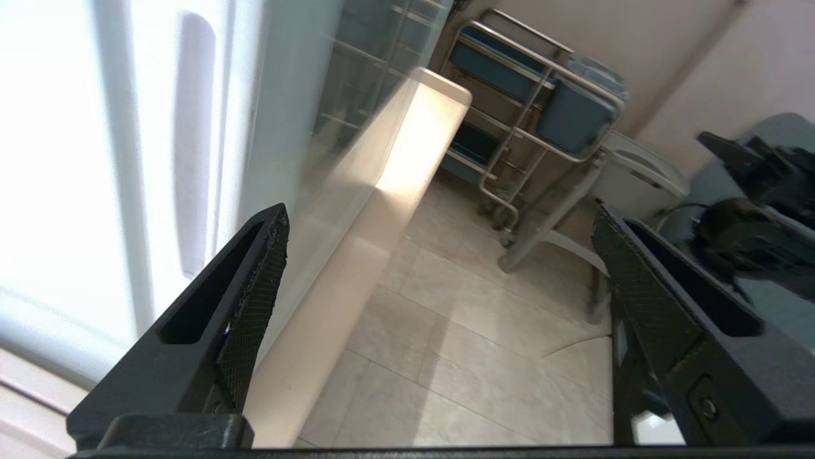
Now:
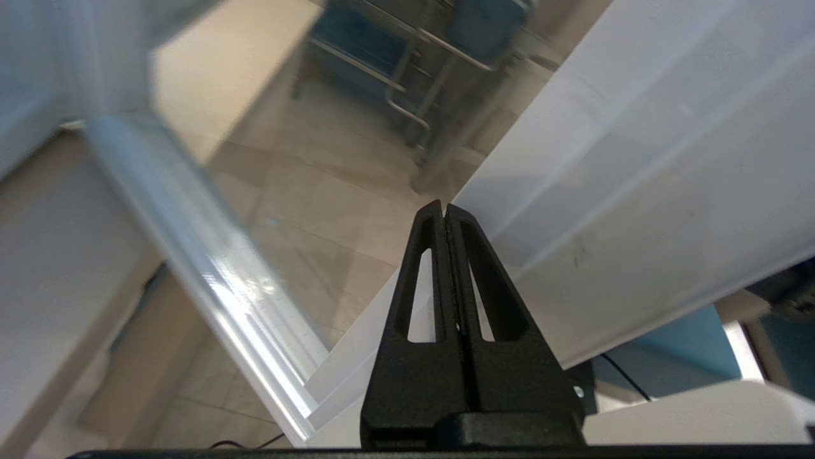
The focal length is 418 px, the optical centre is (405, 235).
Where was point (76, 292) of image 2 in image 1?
[345, 283]
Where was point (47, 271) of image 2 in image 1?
[327, 268]
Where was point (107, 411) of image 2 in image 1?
hidden
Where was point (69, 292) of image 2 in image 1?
[341, 283]
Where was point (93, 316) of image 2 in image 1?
[356, 300]
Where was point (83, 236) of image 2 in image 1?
[343, 249]
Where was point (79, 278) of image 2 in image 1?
[344, 275]
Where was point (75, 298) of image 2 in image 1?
[345, 287]
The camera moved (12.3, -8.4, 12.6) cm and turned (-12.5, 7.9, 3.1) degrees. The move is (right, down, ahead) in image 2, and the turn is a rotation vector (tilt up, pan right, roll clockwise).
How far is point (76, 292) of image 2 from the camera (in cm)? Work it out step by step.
Match in image 1: (345, 283)
Lens distortion: small
With the camera's turn undone = (345, 283) rotated by (12.5, -7.9, -3.1) degrees = (285, 196)
Disparity in x = 285 − 76 = 209 px
Pixels from centre = 285 − 405 = -120 px
Depth = (focal length × move right − pixels from centre × move ahead) / disparity = (418 × 12.3 − (-120) × 12.6) / 209 = (5141.4 − (-1512)) / 209 = 6653.4 / 209 = 31.8 cm
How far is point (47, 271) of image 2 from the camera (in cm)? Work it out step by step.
Match in image 1: (327, 268)
Lens distortion: small
With the camera's turn undone = (327, 268) rotated by (12.5, -7.9, -3.1) degrees = (264, 182)
Disparity in x = 264 − 47 = 217 px
Pixels from centre = 264 − 405 = -141 px
Depth = (focal length × move right − pixels from centre × move ahead) / disparity = (418 × 12.3 − (-141) × 12.6) / 217 = (5141.4 − (-1776.6)) / 217 = 6918 / 217 = 31.9 cm
